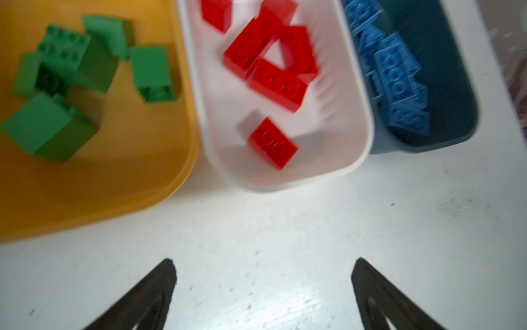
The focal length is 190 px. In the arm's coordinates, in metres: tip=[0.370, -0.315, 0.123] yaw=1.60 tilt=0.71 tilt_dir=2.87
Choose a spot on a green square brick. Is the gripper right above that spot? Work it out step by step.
Green square brick: pixel (151, 69)
Spot straight below the gripper: (235, 233)
Gap right in the image: about -0.086 m
Gap up in the image: about 0.144 m
Image right, in the arm's axes = (cos(yaw), sin(yaw)) = (cos(1.60), sin(1.60)) = (-0.029, 1.000)
Image up, in the arm's axes = (-sin(yaw), cos(yaw)) = (-1.000, -0.029)
Move = gap right * image right + gap up * image up = -0.086 * (-0.029, 1.000) + 0.144 * (-1.000, -0.029) = (-0.142, -0.090) m
Goal = tip + move = (0.370, -0.315) + (-0.142, -0.090) = (0.228, -0.405) m
Length of the move = sqrt((-0.142)^2 + (-0.090)^2) = 0.168 m
Lined up (within 0.02 m)? 0.168 >= 0.02, so no
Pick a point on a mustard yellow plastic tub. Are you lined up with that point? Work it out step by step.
Mustard yellow plastic tub: pixel (132, 165)
Spot straight below the gripper: (235, 233)
Gap right in the image: about -0.103 m
Gap up in the image: about 0.064 m
Image right, in the arm's axes = (cos(yaw), sin(yaw)) = (cos(1.60), sin(1.60)) = (-0.029, 1.000)
Image up, in the arm's axes = (-sin(yaw), cos(yaw)) = (-1.000, -0.029)
Move = gap right * image right + gap up * image up = -0.103 * (-0.029, 1.000) + 0.064 * (-1.000, -0.029) = (-0.061, -0.105) m
Goal = tip + move = (0.370, -0.315) + (-0.061, -0.105) = (0.309, -0.420) m
Length of the move = sqrt((-0.061)^2 + (-0.105)^2) = 0.121 m
Lined up (within 0.02 m)? 0.121 >= 0.02, so no
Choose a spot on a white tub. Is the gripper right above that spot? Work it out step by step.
White tub: pixel (330, 128)
Spot straight below the gripper: (235, 233)
Gap right in the image: about 0.113 m
Gap up in the image: about 0.115 m
Image right, in the arm's axes = (cos(yaw), sin(yaw)) = (cos(1.60), sin(1.60)) = (-0.029, 1.000)
Image up, in the arm's axes = (-sin(yaw), cos(yaw)) = (-1.000, -0.029)
Move = gap right * image right + gap up * image up = 0.113 * (-0.029, 1.000) + 0.115 * (-1.000, -0.029) = (-0.118, 0.110) m
Goal = tip + move = (0.370, -0.315) + (-0.118, 0.110) = (0.252, -0.205) m
Length of the move = sqrt((-0.118)^2 + 0.110^2) = 0.161 m
Lined up (within 0.02 m)? 0.161 >= 0.02, so no
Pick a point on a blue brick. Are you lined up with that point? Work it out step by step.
Blue brick: pixel (405, 119)
Spot straight below the gripper: (235, 233)
Gap right in the image: about 0.223 m
Gap up in the image: about 0.132 m
Image right, in the arm's axes = (cos(yaw), sin(yaw)) = (cos(1.60), sin(1.60)) = (-0.029, 1.000)
Image up, in the arm's axes = (-sin(yaw), cos(yaw)) = (-1.000, -0.029)
Move = gap right * image right + gap up * image up = 0.223 * (-0.029, 1.000) + 0.132 * (-1.000, -0.029) = (-0.138, 0.219) m
Goal = tip + move = (0.370, -0.315) + (-0.138, 0.219) = (0.232, -0.096) m
Length of the move = sqrt((-0.138)^2 + 0.219^2) = 0.259 m
Lined up (within 0.02 m)? 0.259 >= 0.02, so no
